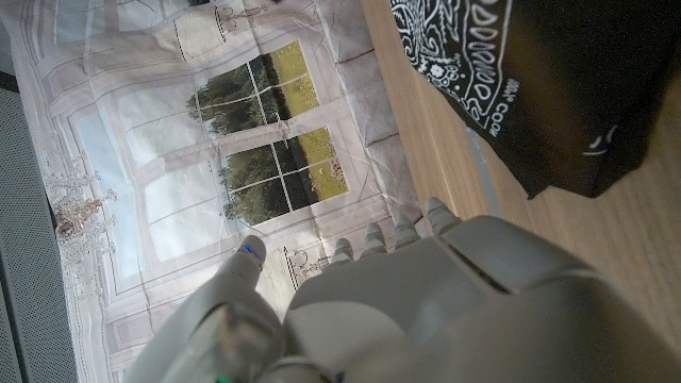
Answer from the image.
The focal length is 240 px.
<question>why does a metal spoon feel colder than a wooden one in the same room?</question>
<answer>metal conducts heat away from your hand faster than wood does.</answer>
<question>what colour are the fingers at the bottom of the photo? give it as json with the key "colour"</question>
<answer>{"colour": "grey"}</answer>
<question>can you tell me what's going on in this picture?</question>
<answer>a grey robot hand is reaching over a wooden surface. under and beside it is a creased sheet printed with a fancy room and tall windows looking out on greenery. a black bandana with a white pattern is at the top right.</answer>
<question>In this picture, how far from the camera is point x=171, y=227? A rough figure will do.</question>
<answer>47 cm</answer>
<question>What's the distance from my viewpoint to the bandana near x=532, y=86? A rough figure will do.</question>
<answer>11 cm</answer>
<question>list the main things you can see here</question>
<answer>robot hand, printed sheet, black patterned bandana, wooden surface</answer>
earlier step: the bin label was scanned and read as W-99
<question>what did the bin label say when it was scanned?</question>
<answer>the bin label read W-99.</answer>
